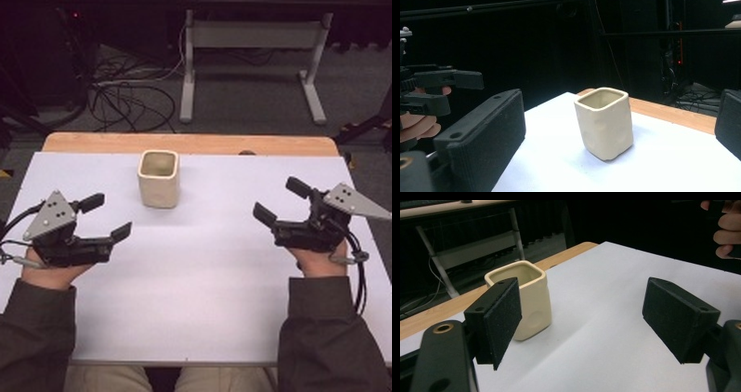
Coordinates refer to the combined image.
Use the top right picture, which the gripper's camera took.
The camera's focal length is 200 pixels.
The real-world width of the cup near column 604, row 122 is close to 0.100 m.
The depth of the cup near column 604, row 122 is 0.331 m.
